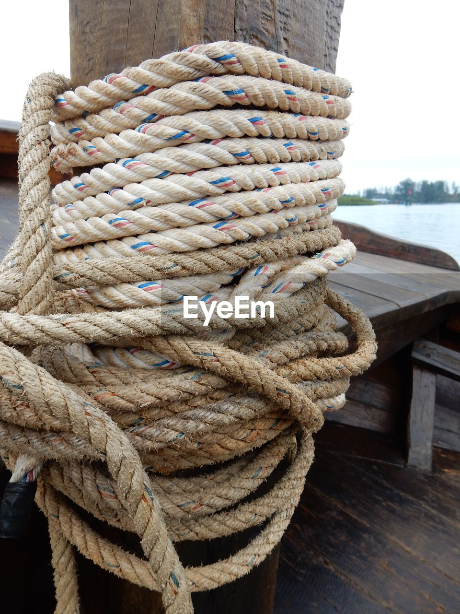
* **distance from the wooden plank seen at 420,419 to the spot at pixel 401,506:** 416 mm.
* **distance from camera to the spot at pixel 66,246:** 1066 mm.
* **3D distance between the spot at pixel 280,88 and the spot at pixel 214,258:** 315 mm.
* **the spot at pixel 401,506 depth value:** 1939 mm.
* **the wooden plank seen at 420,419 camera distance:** 2245 mm.
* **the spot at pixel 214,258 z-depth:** 1004 mm.
